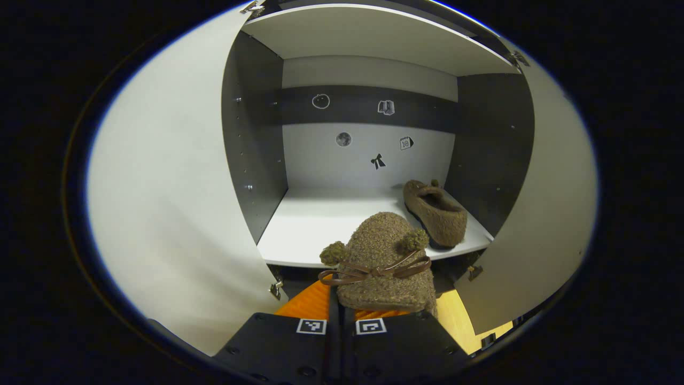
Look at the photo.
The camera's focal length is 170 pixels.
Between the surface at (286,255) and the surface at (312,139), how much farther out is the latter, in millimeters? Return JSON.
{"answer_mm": 159}
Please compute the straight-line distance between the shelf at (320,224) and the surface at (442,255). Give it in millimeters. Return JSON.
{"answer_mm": 246}
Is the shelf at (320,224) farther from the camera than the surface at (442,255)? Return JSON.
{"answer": true}
